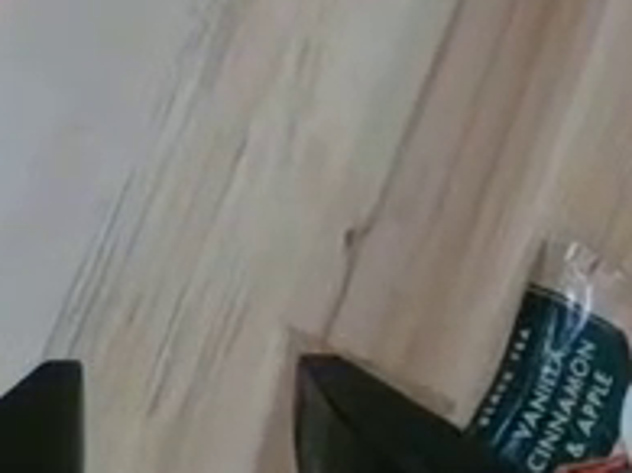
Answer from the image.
Depth estimate for the point at (588, 205), please. No need to be exact. 26 cm.
From the camera, how far is the point at (604, 92)? No need to be exact. 26 cm.
How far back from the lens is the point at (610, 215)? No need to be exact. 26 cm.
